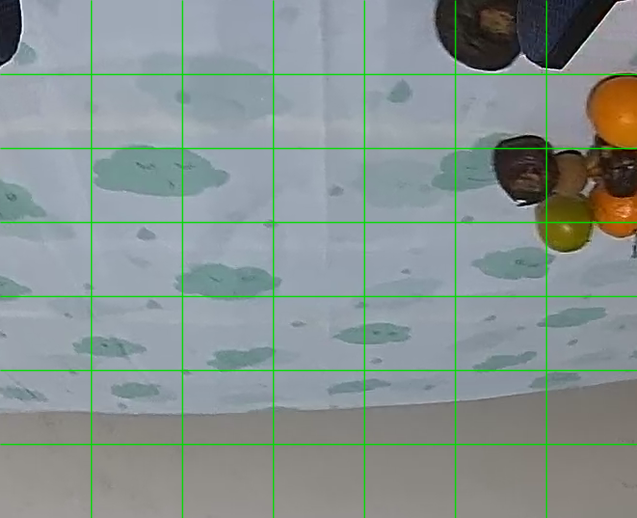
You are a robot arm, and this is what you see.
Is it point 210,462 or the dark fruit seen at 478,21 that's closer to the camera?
the dark fruit seen at 478,21
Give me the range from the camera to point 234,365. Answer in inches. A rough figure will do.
21 inches
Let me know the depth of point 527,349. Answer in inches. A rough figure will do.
22 inches
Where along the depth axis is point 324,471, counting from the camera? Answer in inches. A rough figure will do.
33 inches
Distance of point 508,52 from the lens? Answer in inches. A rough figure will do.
9 inches
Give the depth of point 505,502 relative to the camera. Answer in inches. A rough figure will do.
33 inches
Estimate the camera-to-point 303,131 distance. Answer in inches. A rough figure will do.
11 inches
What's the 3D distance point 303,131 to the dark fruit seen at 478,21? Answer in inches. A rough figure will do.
4 inches
